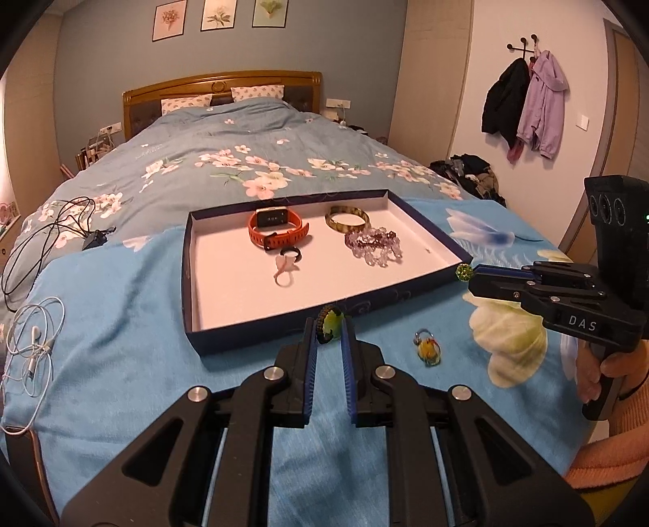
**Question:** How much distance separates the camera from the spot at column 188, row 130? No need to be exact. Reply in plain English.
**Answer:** Estimated at 111 centimetres.

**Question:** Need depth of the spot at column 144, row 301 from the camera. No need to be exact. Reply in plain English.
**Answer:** Looks like 20 centimetres.

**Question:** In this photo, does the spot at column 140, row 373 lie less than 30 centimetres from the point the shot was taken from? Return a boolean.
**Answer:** true

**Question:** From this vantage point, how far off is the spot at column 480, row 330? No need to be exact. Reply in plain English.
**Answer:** Maybe 21 centimetres.

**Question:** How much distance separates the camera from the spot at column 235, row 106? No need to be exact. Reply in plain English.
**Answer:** It's 152 centimetres away.

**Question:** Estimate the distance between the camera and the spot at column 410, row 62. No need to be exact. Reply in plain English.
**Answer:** Estimated at 180 centimetres.

